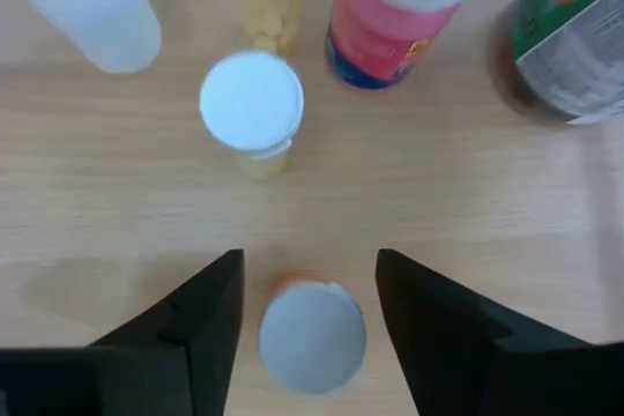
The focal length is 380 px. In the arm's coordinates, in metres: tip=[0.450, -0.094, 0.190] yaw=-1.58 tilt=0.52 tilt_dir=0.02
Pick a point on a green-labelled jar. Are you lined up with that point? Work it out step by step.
Green-labelled jar: pixel (581, 58)
Spot straight below the gripper: (320, 270)
Offset right in the picture ≈ 0.085 m
Offset up in the picture ≈ 0.069 m
Picture right, in the arm's axes = (cos(yaw), sin(yaw)) = (cos(-1.58), sin(-1.58)) = (-0.009, -1.000)
Picture up, in the arm's axes = (-sin(yaw), cos(yaw)) = (1.000, -0.009)
Move = offset right × picture right + offset up × picture up = 0.085 × (-0.009, -1.000) + 0.069 × (1.000, -0.009) = (0.068, -0.086) m
Goal = tip + move = (0.450, -0.094) + (0.068, -0.086) = (0.518, -0.180) m
Distance to move = √(0.068² + (-0.086)²) = 0.110 m
Lined up (within 0.02 m)? 0.110 ≥ 0.02, so no
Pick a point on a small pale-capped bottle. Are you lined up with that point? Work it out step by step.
Small pale-capped bottle: pixel (312, 339)
Spot straight below the gripper: (320, 270)
Offset right in the picture ≈ -0.004 m
Offset up in the picture ≈ -0.016 m
Picture right, in the arm's axes = (cos(yaw), sin(yaw)) = (cos(-1.58), sin(-1.58)) = (-0.009, -1.000)
Picture up, in the arm's axes = (-sin(yaw), cos(yaw)) = (1.000, -0.009)
Move = offset right × picture right + offset up × picture up = -0.004 × (-0.009, -1.000) + (-0.016) × (1.000, -0.009) = (-0.016, 0.004) m
Goal = tip + move = (0.450, -0.094) + (-0.016, 0.004) = (0.434, -0.090) m
Distance to move = √((-0.016)² + 0.004²) = 0.016 m
Lined up (within 0.02 m)? 0.016 < 0.02, so yes
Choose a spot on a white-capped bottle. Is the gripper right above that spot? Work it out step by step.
White-capped bottle: pixel (253, 102)
Spot straight below the gripper: (320, 270)
Offset right in the picture ≈ -0.018 m
Offset up in the picture ≈ 0.042 m
Picture right, in the arm's axes = (cos(yaw), sin(yaw)) = (cos(-1.58), sin(-1.58)) = (-0.009, -1.000)
Picture up, in the arm's axes = (-sin(yaw), cos(yaw)) = (1.000, -0.009)
Move = offset right × picture right + offset up × picture up = -0.018 × (-0.009, -1.000) + 0.042 × (1.000, -0.009) = (0.042, 0.018) m
Goal = tip + move = (0.450, -0.094) + (0.042, 0.018) = (0.492, -0.076) m
Distance to move = √(0.042² + 0.018²) = 0.046 m
Lined up (within 0.02 m)? 0.046 ≥ 0.02, so no
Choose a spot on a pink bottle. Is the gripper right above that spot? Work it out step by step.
Pink bottle: pixel (385, 41)
Spot straight below the gripper: (320, 270)
Offset right in the picture ≈ 0.020 m
Offset up in the picture ≈ 0.071 m
Picture right, in the arm's axes = (cos(yaw), sin(yaw)) = (cos(-1.58), sin(-1.58)) = (-0.009, -1.000)
Picture up, in the arm's axes = (-sin(yaw), cos(yaw)) = (1.000, -0.009)
Move = offset right × picture right + offset up × picture up = 0.020 × (-0.009, -1.000) + 0.071 × (1.000, -0.009) = (0.071, -0.021) m
Goal = tip + move = (0.450, -0.094) + (0.071, -0.021) = (0.521, -0.115) m
Distance to move = √(0.071² + (-0.021)²) = 0.074 m
Lined up (within 0.02 m)? 0.074 ≥ 0.02, so no
